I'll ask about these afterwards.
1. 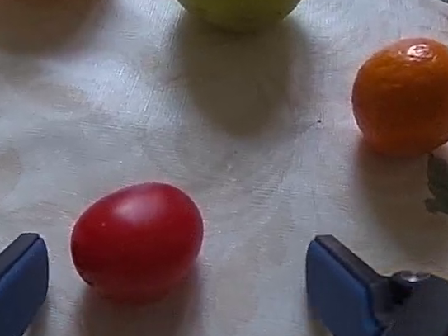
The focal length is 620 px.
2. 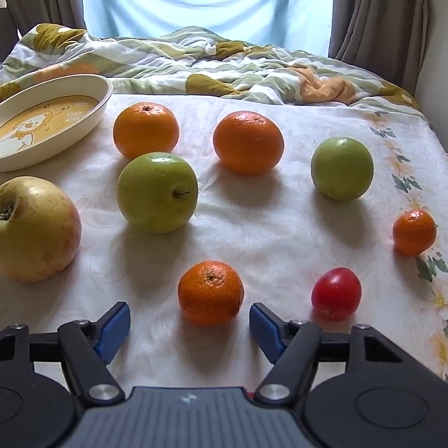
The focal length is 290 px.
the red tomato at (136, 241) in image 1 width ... 3 cm
